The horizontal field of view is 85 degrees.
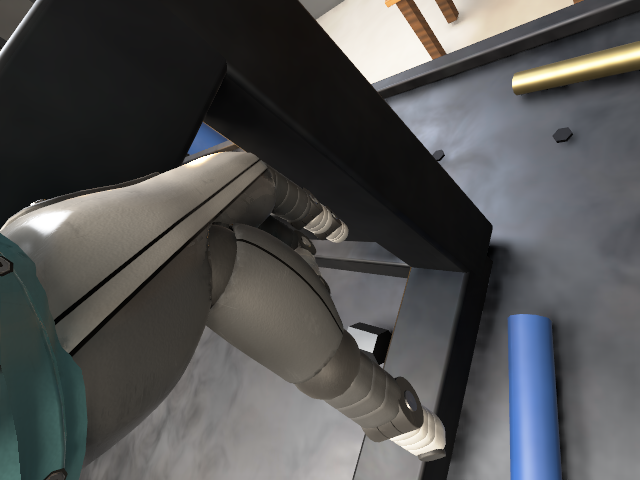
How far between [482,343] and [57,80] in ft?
1.093

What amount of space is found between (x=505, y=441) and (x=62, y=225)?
32.1 centimetres

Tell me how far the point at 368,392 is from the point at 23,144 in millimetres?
128

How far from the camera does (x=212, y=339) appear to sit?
24.43 inches

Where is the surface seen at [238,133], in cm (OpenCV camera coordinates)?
(-4.6, -6.1, 19.9)

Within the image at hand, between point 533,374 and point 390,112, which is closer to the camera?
point 390,112

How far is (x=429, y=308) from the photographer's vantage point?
0.312 m

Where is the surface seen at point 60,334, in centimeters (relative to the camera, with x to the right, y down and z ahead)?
(-3.8, 1.4, 5.1)

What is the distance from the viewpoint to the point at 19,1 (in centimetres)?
288.9

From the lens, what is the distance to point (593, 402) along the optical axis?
9.60 inches

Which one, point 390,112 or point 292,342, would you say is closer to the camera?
point 292,342

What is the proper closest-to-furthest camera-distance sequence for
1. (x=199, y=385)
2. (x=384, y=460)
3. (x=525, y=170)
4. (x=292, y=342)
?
(x=292, y=342)
(x=384, y=460)
(x=525, y=170)
(x=199, y=385)

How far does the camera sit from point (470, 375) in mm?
306

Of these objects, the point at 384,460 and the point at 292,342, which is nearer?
the point at 292,342

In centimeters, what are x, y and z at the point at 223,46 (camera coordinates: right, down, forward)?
(-4.1, -8.1, 14.7)

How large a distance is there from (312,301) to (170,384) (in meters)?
0.038

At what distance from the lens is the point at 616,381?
0.240 metres

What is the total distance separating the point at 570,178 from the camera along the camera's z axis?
12.45 inches

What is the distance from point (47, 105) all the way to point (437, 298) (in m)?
0.292

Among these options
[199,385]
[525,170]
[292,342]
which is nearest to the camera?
[292,342]

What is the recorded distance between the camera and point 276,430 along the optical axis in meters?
0.432

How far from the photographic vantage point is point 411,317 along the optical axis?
0.321m
